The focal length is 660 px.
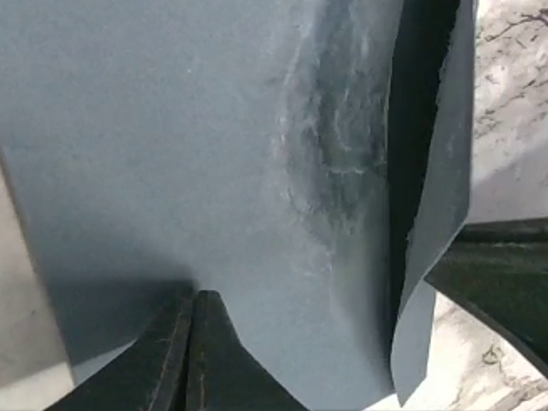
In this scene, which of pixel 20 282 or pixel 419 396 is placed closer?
pixel 20 282

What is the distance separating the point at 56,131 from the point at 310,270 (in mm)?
78

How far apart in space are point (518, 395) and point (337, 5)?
20.8 centimetres

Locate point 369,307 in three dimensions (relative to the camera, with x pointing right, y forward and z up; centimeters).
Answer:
(2.7, 18.9, -2.9)

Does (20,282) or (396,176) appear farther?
(396,176)

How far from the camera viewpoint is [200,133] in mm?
132

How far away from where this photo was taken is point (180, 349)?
10.5 centimetres

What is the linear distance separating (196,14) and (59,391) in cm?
8.8

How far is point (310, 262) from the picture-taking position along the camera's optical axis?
0.548ft

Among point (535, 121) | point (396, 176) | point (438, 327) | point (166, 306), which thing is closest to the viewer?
point (166, 306)

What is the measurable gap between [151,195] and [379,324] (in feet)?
0.301

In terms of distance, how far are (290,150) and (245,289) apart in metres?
0.036

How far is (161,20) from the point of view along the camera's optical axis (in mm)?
116

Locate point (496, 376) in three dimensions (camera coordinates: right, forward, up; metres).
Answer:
(0.086, 0.260, -0.067)

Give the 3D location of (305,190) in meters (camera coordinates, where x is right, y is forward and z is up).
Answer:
(0.007, 0.155, 0.003)

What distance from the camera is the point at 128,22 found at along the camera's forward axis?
0.372 feet

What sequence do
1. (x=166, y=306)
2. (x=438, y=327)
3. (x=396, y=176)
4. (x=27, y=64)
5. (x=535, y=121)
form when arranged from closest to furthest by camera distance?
(x=27, y=64)
(x=166, y=306)
(x=396, y=176)
(x=535, y=121)
(x=438, y=327)

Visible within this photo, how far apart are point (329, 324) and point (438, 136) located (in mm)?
58

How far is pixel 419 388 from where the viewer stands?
0.232 meters

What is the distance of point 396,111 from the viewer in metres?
0.159

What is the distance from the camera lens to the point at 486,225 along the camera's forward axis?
17.7 centimetres

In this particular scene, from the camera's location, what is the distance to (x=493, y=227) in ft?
0.574

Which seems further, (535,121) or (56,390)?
(535,121)
